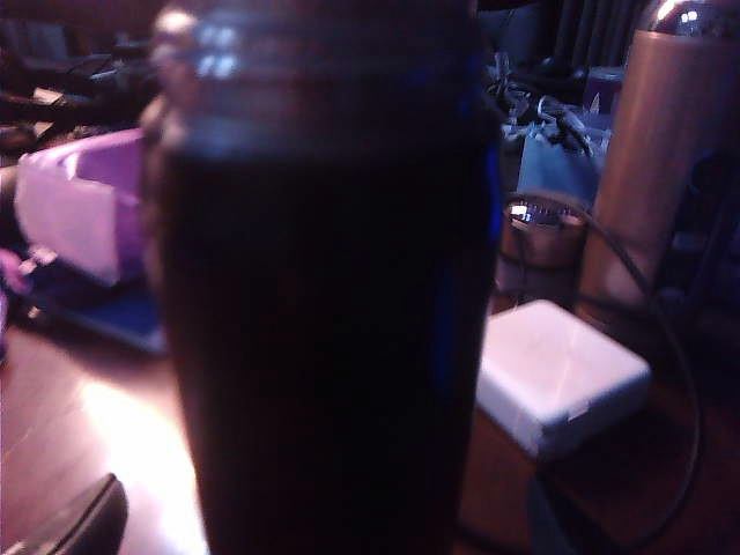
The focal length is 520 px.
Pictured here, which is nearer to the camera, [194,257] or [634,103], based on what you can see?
[194,257]

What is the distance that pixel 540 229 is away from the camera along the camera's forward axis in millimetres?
348

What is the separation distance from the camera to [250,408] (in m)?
0.09

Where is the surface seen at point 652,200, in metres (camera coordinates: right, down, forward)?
(0.149, -0.040, 0.284)

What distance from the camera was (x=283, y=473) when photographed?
9.4 cm

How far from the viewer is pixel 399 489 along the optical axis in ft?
0.33

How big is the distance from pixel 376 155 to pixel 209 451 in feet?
0.21

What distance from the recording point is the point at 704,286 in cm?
30.0

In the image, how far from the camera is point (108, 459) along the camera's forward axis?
0.25 meters

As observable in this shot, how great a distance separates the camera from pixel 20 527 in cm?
21.3

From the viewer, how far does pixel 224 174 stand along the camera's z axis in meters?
0.07

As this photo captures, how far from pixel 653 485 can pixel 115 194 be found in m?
0.32

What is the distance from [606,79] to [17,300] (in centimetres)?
66.5

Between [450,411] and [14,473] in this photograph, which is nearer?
[450,411]

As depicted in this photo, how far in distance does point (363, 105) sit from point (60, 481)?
0.24 meters

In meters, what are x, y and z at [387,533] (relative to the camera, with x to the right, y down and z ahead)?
(0.002, 0.052, 0.106)

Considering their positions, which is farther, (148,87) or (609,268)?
(148,87)
